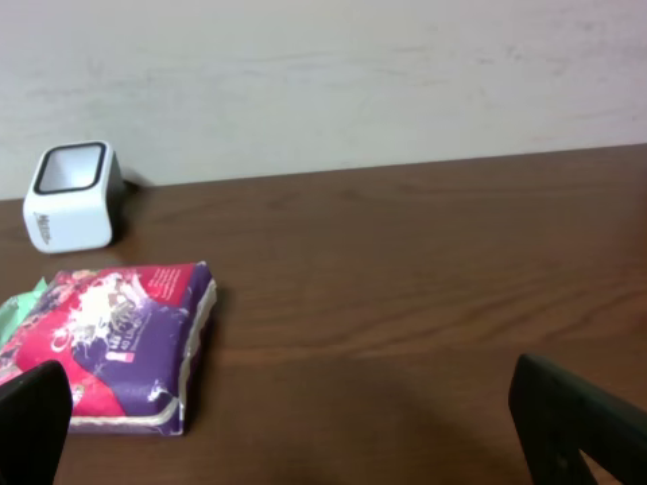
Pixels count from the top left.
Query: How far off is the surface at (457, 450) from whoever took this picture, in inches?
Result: 10.2 inches
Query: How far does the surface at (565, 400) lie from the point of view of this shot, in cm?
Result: 8.1 centimeters
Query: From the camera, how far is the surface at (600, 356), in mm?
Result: 317 millimeters
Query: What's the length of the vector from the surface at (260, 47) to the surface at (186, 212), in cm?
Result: 22.1 centimeters
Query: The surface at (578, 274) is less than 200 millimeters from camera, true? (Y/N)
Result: N
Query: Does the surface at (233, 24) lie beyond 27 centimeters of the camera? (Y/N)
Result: Y
